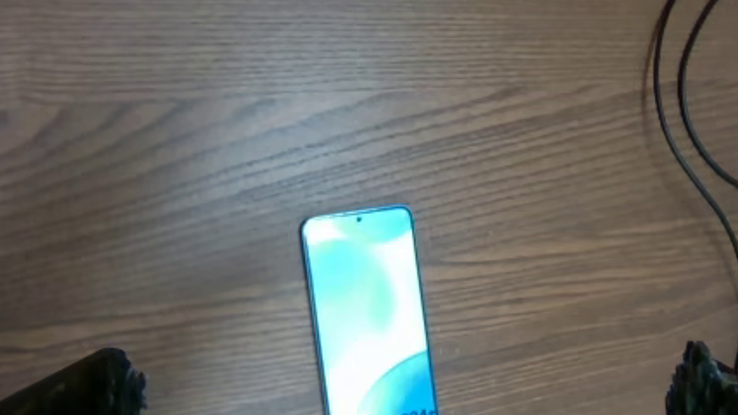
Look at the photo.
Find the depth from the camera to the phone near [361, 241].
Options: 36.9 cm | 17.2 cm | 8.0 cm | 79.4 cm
36.9 cm
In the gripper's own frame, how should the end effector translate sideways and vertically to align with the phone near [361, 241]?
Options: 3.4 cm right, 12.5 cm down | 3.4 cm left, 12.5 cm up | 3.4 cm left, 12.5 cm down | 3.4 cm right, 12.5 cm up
3.4 cm left, 12.5 cm down
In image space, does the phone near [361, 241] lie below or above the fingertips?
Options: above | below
above
